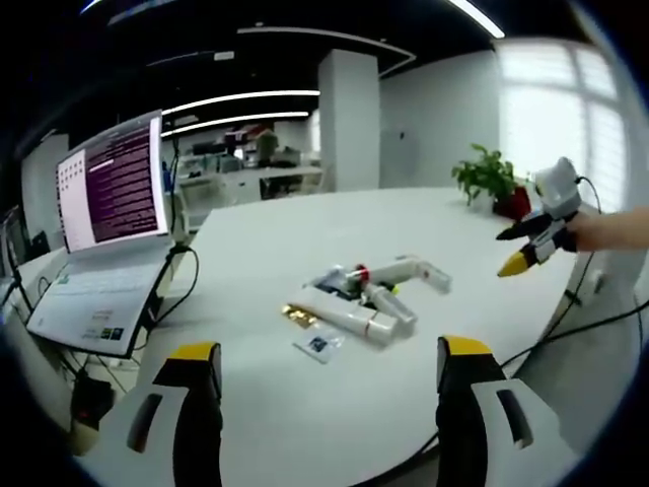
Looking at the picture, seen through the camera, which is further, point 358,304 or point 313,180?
point 313,180

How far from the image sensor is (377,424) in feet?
0.577

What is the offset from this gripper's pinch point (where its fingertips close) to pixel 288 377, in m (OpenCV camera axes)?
(-0.051, 0.129, 0.118)

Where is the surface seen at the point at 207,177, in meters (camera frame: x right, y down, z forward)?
(-1.099, -0.591, 1.667)

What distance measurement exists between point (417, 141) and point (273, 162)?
2458mm

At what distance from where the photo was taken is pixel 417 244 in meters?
0.601

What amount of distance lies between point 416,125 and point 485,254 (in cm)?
323.2

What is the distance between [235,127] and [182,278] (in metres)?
6.409

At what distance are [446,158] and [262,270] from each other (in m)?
3.064

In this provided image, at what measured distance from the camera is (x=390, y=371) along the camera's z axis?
245 millimetres

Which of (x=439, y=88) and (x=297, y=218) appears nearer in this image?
(x=297, y=218)

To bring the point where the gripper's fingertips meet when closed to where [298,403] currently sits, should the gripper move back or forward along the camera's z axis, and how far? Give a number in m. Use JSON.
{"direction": "forward", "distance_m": 0.083}

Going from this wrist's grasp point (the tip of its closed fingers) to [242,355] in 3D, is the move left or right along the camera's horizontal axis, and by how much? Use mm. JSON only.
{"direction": "left", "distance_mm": 126}

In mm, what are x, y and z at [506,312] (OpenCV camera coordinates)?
(353, 140, 303)

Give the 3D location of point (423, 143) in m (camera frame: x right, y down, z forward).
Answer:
(1.490, -1.558, 2.917)

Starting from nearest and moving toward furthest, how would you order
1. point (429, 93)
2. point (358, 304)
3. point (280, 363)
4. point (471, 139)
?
point (280, 363), point (358, 304), point (471, 139), point (429, 93)

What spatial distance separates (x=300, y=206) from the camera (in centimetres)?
99.6

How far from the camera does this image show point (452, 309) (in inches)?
13.44

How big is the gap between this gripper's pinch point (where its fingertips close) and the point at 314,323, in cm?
23.0

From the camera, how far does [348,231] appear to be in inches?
27.36

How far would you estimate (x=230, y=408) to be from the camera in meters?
0.189

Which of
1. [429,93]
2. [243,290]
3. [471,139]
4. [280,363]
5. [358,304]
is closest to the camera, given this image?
[280,363]

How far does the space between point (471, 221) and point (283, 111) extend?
6.227m

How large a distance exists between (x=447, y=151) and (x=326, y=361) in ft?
10.421

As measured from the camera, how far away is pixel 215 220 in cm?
87.0

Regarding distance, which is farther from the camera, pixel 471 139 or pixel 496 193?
pixel 471 139

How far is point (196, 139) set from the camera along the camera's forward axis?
16.112 ft
